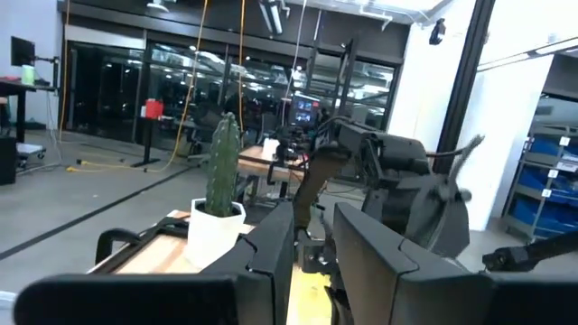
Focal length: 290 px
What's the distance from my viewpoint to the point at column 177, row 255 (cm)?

74.0 centimetres.

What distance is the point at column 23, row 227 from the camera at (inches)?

91.1 inches.

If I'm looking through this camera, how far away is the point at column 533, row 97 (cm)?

367.2 centimetres.

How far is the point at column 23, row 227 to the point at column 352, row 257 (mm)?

3134 millimetres.

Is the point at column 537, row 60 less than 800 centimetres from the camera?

Yes.

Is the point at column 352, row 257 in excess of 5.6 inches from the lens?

No.

